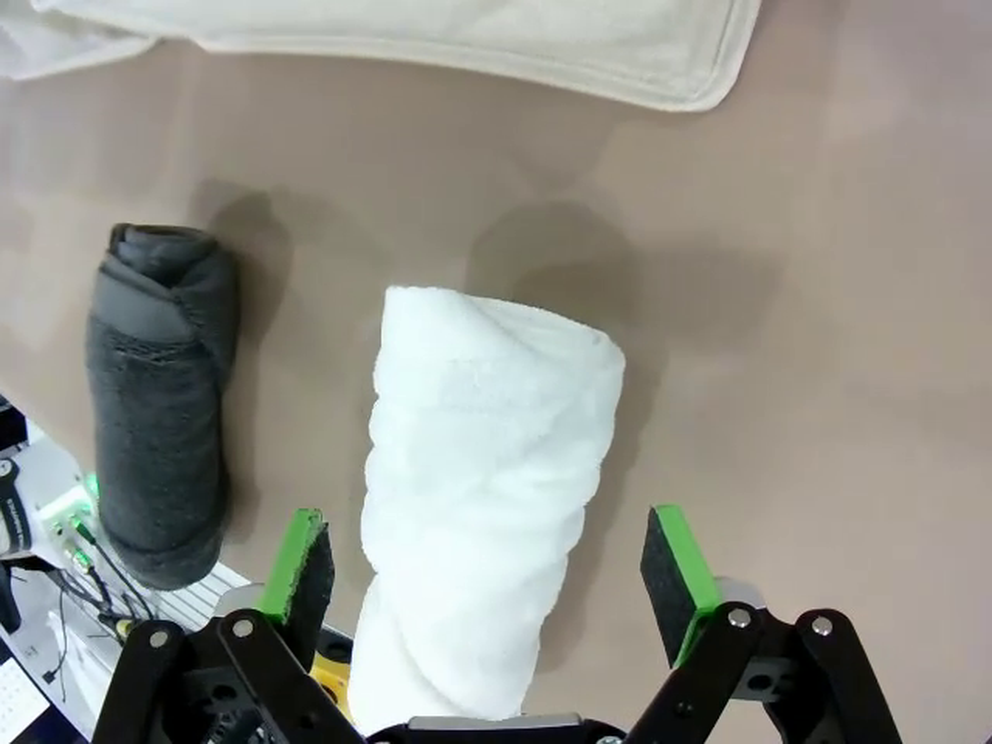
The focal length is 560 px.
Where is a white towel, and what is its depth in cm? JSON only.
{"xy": [482, 496], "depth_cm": 16.5}
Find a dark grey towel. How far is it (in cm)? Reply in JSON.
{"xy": [160, 406], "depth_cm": 22.7}
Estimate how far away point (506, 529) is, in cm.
17.0
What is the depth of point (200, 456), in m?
0.253
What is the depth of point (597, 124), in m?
0.194
